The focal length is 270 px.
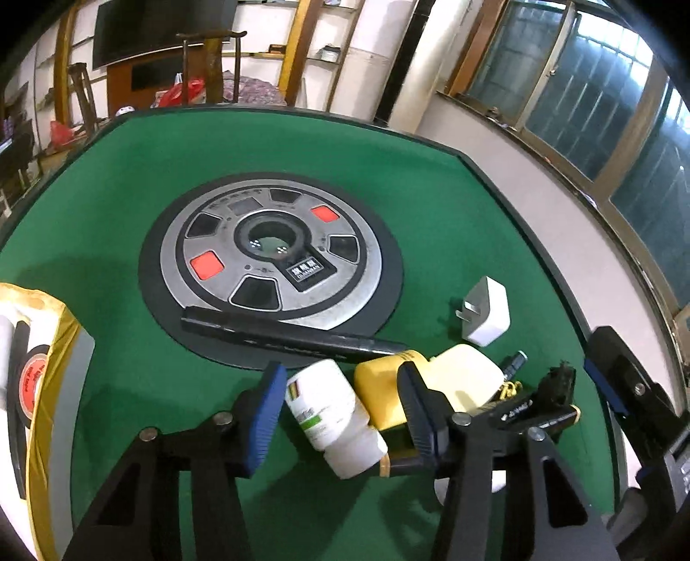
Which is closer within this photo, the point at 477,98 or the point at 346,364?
the point at 346,364

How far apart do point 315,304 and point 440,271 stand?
0.447ft

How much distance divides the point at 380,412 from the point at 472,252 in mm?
244

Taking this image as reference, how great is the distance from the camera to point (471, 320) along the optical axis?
195 mm

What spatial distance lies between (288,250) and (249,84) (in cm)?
183.8

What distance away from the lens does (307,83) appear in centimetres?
150.6

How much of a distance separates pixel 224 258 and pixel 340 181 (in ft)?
0.597

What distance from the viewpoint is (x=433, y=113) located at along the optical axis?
154.6 cm

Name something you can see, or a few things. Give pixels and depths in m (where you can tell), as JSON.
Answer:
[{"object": "white pill bottle", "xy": [332, 423], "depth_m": 0.114}, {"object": "yellow case", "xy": [380, 397], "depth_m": 0.128}, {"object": "green felt table", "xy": [130, 173], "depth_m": 0.230}, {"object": "yellow-rimmed tray", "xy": [56, 345]}]

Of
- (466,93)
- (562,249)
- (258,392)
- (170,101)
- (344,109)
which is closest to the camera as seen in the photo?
(258,392)

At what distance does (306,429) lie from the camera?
11.5 centimetres

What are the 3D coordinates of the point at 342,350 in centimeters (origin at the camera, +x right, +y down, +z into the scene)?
(0.1, 3.2, 16.0)

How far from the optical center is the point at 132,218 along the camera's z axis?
19.0cm

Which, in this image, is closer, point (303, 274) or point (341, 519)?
point (341, 519)

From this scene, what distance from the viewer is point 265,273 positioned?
0.191 metres

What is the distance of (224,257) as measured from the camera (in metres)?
0.190

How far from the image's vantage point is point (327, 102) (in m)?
1.617

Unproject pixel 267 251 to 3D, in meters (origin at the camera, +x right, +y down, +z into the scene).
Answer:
(-0.059, -0.037, 0.204)
